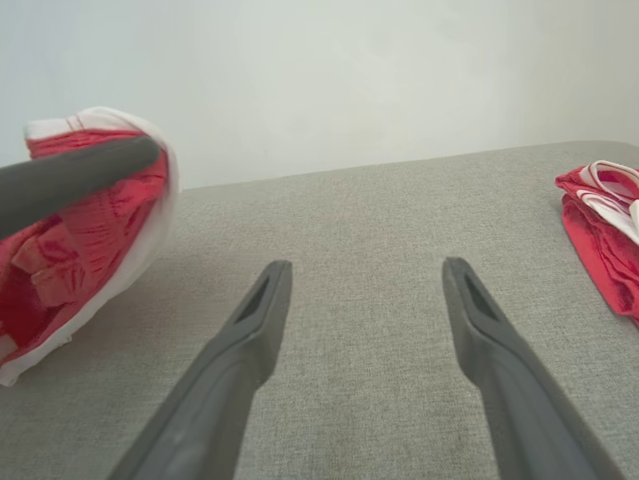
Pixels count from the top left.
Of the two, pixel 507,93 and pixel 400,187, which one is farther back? Pixel 507,93
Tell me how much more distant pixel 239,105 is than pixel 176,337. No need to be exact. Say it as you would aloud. Thirty-three centimetres
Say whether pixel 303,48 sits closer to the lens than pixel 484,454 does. No
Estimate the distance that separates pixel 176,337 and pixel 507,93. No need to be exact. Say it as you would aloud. Fifty-three centimetres
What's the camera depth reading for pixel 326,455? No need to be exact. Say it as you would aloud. Seventeen centimetres
